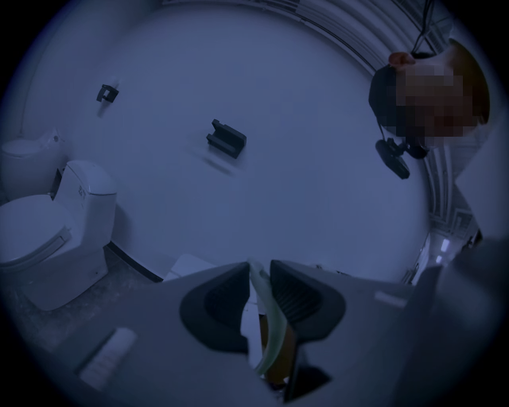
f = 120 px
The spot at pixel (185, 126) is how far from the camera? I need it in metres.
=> About 0.519 m.
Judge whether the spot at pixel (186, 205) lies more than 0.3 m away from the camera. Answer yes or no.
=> Yes.
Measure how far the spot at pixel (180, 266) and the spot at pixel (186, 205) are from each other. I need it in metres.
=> About 0.307 m.
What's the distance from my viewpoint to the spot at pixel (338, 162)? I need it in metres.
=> About 0.636 m.
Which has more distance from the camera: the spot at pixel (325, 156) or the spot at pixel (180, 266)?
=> The spot at pixel (325, 156).
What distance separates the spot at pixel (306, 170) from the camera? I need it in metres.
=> About 0.624 m.
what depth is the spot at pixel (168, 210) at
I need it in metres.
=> About 0.578 m.
